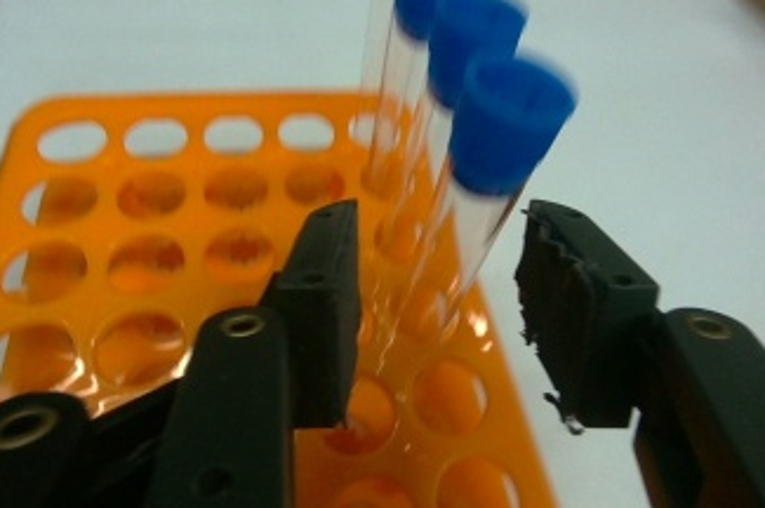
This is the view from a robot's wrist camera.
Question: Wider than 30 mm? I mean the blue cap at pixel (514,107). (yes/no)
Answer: No.

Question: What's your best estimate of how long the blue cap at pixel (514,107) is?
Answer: Looks like 21 mm.

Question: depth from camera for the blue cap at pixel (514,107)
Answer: It's 75 mm away.

